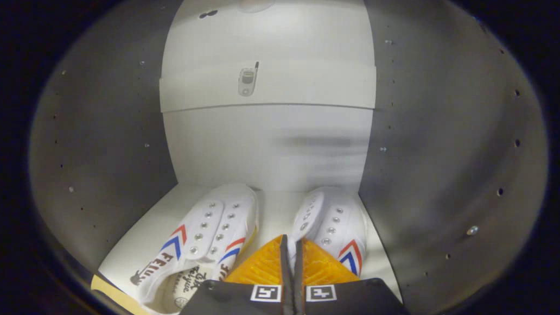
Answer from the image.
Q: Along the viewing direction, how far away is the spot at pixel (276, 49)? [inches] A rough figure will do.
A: 8
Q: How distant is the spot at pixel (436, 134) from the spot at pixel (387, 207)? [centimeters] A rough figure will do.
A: 11
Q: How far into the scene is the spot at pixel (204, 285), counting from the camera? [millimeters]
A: 59
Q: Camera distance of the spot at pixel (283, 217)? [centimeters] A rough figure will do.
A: 23
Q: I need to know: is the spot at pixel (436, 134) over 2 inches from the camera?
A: yes
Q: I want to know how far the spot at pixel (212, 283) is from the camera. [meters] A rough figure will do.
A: 0.06
